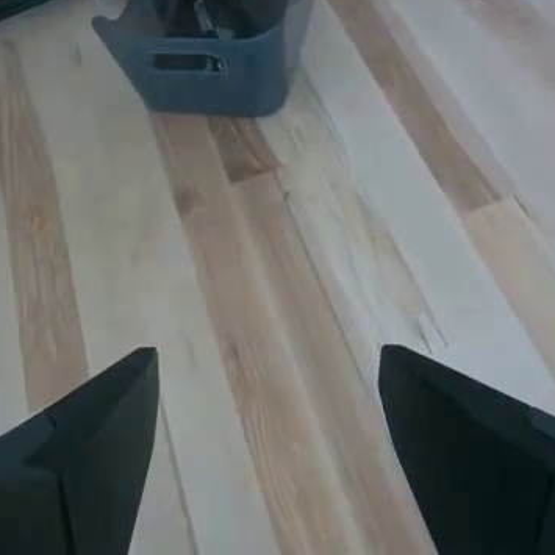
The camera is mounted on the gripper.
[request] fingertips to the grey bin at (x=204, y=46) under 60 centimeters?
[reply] Yes.
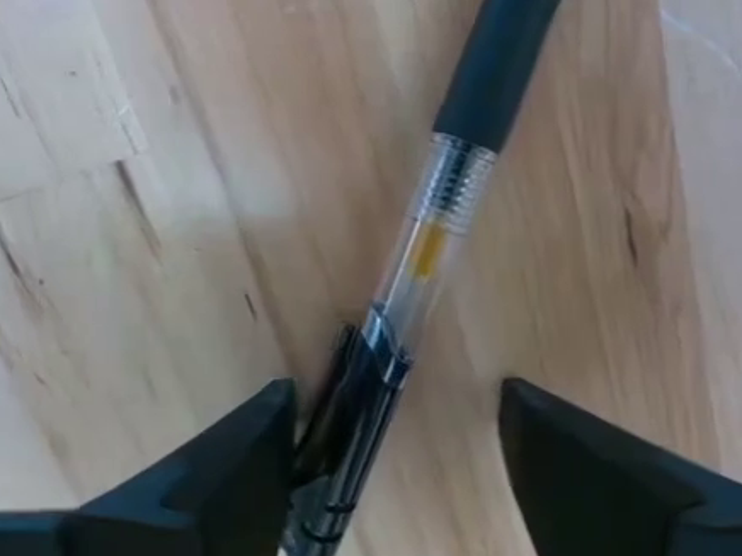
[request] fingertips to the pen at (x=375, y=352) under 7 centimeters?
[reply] Yes.
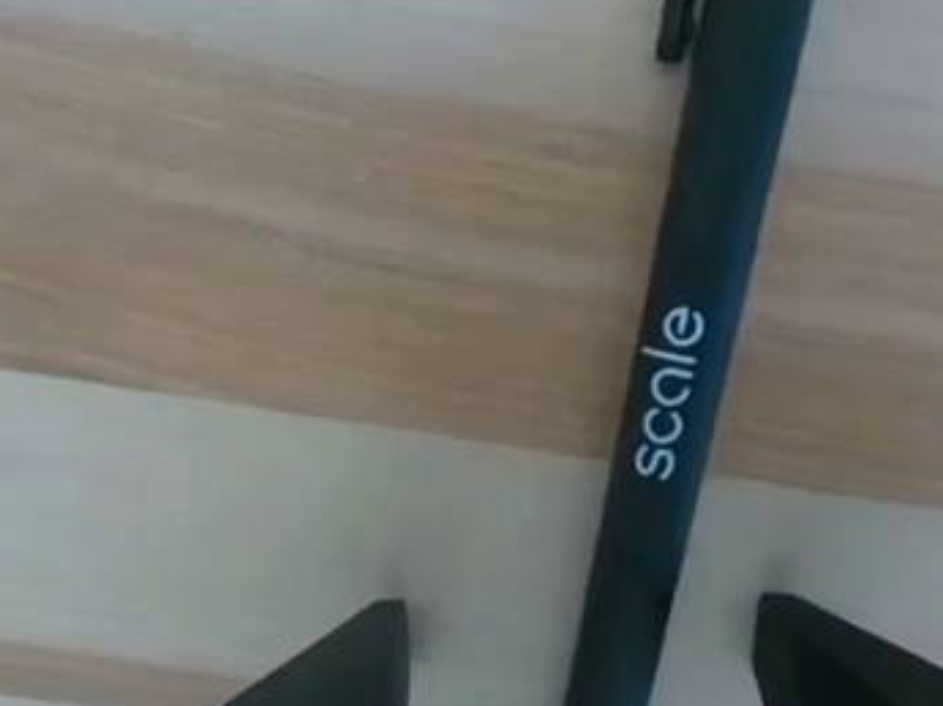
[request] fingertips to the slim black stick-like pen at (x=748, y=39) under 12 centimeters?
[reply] Yes.
